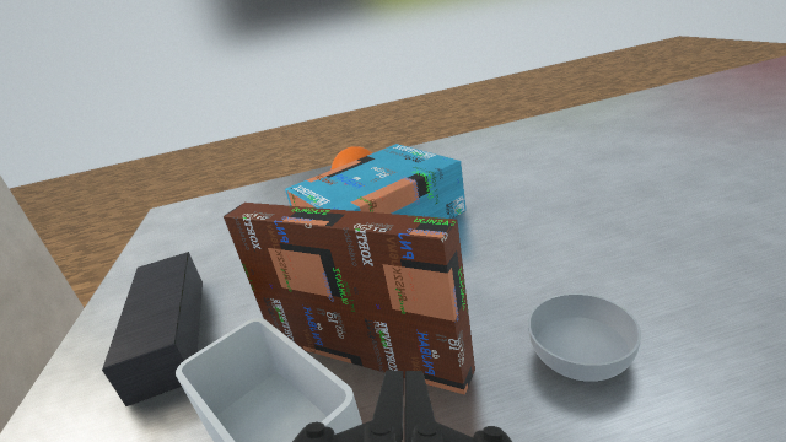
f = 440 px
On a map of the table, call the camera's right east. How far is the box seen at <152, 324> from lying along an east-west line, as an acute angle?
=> 70 deg.
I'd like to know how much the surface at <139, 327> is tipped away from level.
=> 0 deg.
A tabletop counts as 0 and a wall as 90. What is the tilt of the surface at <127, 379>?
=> 90 deg.
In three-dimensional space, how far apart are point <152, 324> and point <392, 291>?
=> 8.3 inches.
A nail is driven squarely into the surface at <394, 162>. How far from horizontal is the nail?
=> 90 deg.
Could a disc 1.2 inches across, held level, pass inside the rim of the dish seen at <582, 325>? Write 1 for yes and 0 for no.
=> 1
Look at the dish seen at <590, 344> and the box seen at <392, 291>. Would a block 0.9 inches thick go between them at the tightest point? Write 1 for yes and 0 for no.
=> 1
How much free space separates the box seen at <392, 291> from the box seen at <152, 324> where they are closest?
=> 2.5 inches.
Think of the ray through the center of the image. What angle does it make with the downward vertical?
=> 63 deg.
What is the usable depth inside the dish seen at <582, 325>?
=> 0.7 inches.
